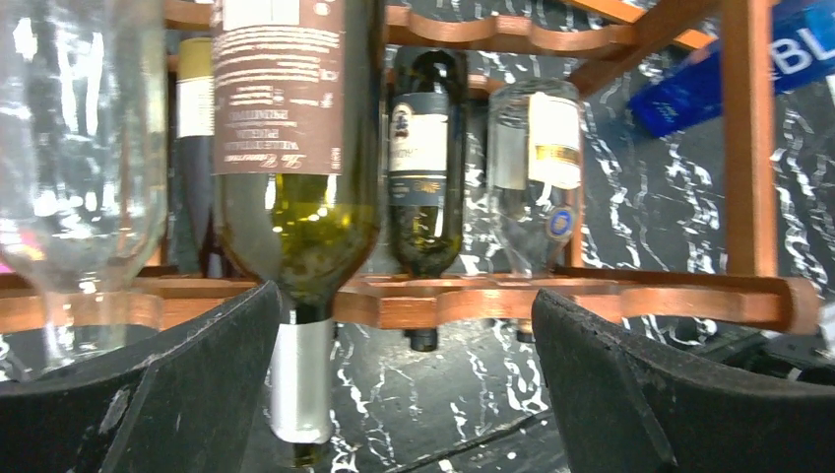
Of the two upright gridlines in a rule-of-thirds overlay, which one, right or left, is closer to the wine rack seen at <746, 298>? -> right
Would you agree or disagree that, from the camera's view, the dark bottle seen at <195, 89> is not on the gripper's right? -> agree
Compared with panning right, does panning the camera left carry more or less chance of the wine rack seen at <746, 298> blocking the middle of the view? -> less
